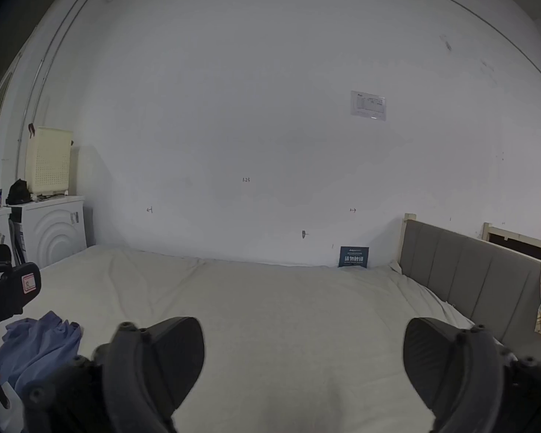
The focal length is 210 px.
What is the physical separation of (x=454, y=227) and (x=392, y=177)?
2.062ft

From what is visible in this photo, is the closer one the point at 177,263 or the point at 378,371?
the point at 378,371

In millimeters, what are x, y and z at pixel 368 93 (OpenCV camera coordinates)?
(561, -753, 1027)

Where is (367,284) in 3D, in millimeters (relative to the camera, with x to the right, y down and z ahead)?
(434, 310, 850)

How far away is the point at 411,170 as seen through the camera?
3.470 ft

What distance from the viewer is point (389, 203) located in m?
1.096

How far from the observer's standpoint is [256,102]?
109.9 cm

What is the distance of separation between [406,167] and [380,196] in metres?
0.258

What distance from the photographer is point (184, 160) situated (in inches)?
46.33

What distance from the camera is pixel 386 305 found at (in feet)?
2.138

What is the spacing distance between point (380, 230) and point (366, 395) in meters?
0.982

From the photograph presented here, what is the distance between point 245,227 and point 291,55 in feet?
3.525

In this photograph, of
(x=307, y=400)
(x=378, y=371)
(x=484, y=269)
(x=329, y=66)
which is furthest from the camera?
(x=329, y=66)

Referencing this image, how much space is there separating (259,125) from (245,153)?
17.3 centimetres

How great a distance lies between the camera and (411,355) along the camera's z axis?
2.90 inches

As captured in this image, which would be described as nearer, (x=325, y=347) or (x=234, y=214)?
(x=325, y=347)

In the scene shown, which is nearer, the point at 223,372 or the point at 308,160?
the point at 223,372

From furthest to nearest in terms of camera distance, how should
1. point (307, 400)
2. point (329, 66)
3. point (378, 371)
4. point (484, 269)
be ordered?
point (329, 66) → point (484, 269) → point (378, 371) → point (307, 400)

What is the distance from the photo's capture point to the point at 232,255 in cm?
121.2

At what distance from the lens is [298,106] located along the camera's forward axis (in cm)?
108.1

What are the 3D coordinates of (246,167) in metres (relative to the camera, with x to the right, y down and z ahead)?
(-0.135, -0.271, 1.148)

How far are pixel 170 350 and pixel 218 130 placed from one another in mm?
1229

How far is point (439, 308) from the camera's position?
54.1 cm
